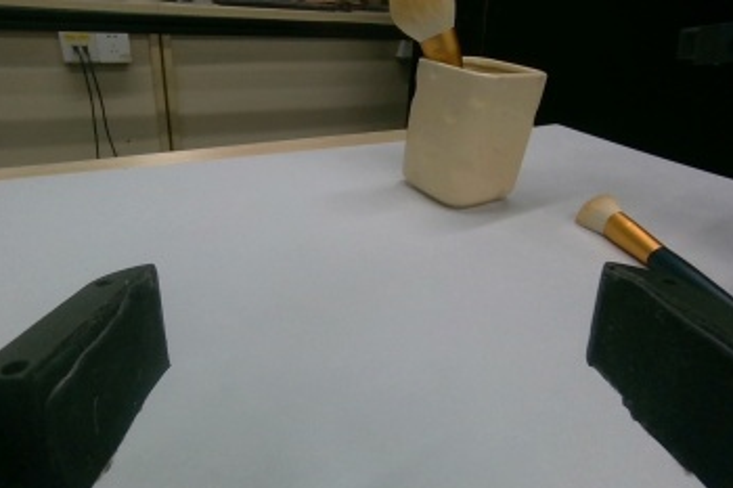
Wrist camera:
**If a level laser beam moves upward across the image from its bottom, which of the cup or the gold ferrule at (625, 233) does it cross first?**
the gold ferrule

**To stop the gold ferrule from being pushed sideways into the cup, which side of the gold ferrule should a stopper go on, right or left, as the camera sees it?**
left

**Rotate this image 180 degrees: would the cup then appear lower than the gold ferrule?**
yes

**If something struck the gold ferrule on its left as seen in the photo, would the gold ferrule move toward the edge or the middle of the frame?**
the edge

